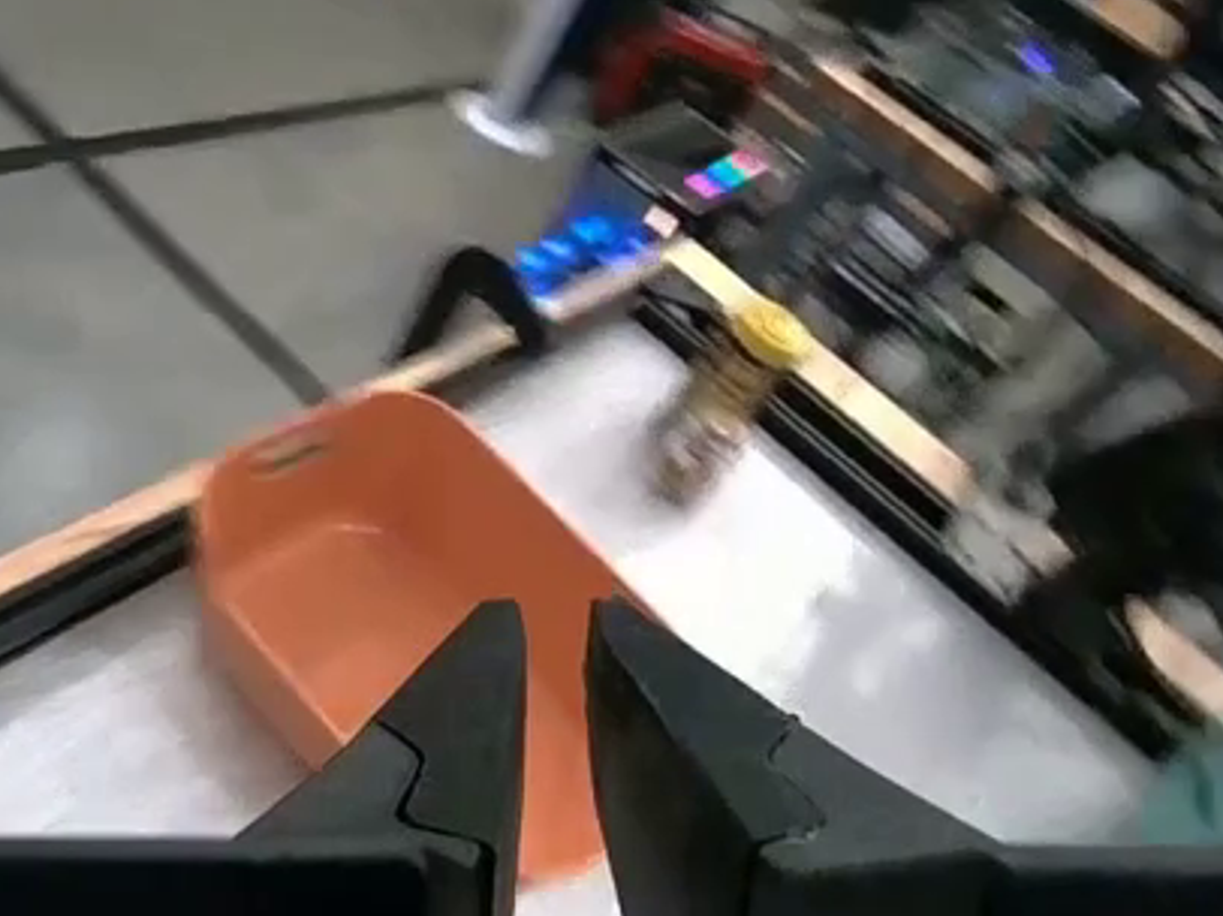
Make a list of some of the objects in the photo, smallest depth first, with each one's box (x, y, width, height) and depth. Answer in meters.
- orange plastic bin: [196, 392, 437, 488]; 0.473 m
- jar with yellow lid: [654, 298, 159, 205]; 0.591 m

